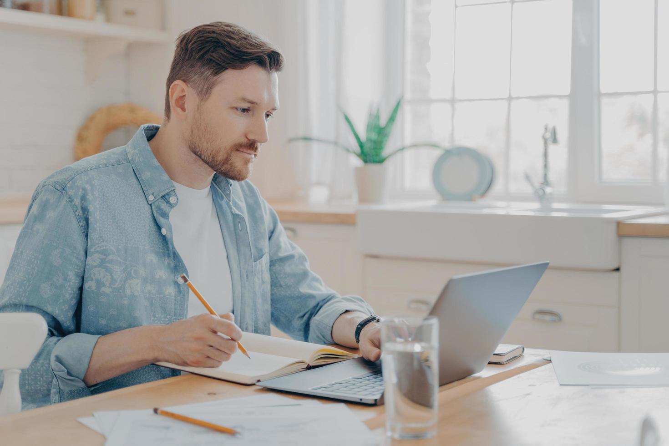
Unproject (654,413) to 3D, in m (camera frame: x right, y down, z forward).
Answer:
(0.39, 0.23, 0.90)

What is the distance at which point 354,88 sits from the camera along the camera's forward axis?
10.5ft

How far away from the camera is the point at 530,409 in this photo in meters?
0.93

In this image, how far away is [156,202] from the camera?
4.64ft

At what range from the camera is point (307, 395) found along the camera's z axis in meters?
0.98

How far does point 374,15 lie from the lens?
325 centimetres

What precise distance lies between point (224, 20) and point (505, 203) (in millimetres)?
1608

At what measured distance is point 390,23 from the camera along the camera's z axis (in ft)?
10.8

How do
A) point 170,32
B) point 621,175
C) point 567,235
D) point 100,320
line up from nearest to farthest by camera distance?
1. point 100,320
2. point 567,235
3. point 621,175
4. point 170,32

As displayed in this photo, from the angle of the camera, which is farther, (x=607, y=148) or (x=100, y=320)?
(x=607, y=148)

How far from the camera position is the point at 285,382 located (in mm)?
1028

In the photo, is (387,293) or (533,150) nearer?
(387,293)

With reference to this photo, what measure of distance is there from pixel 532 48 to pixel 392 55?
2.02 feet

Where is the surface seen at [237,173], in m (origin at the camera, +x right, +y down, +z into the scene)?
(-0.20, -0.10, 1.55)

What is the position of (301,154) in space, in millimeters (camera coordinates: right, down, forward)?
(-142, -299, 3264)

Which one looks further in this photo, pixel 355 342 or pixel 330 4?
pixel 330 4

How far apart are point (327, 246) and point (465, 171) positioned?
67 cm

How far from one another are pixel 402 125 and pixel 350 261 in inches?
35.8

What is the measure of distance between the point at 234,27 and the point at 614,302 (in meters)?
1.37

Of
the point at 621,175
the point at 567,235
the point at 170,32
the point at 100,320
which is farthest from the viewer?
the point at 170,32

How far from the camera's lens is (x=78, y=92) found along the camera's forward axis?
3.45 meters

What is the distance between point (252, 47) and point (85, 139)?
7.03ft

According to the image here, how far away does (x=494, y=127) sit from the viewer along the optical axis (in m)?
3.12
